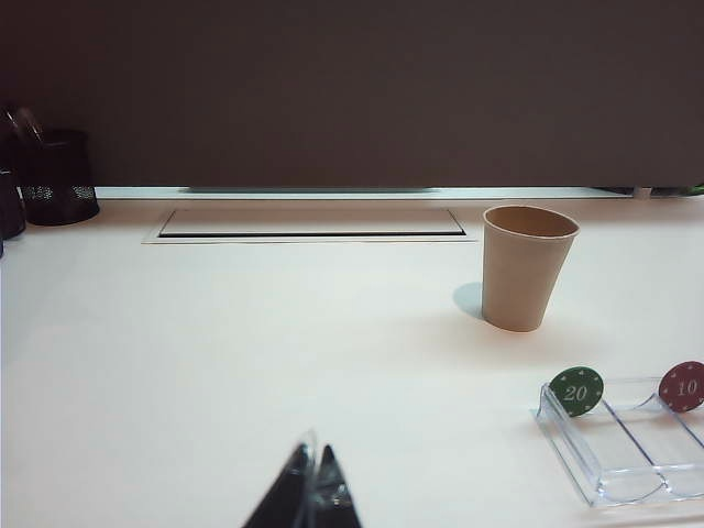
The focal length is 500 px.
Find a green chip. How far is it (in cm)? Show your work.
Pixel: (578, 385)
Edge pixels: (560, 401), (598, 375)
Size in the image = √((598 - 560)² + (401 - 375)²) = 46 px
Physical size ≈ 2.9 cm
Distance = focal length · physical size / size in the image = 500 · 2.9 / 46 = 31.5 cm
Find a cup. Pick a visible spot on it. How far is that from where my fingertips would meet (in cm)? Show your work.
Where the fingertips would meet: pixel (312, 465), depth ≈ 9.5 cm
Cup: pixel (529, 239), depth ≈ 37.9 cm
Forward = object depth - fingertip depth = 37.9 - 9.5 = 28.4 cm
Right of the fingertips ≈ 13.7 cm
Down from the fingertips ≈ -5.8 cm
Straight-line distance = √(forward² + right² + down²) = √(28.4² + 13.7² + (-5.8)²) = 32.1 cm
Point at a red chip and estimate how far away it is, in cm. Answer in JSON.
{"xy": [680, 391], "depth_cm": 33.3}
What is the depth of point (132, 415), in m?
0.330
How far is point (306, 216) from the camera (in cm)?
66.2
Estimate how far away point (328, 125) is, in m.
0.664
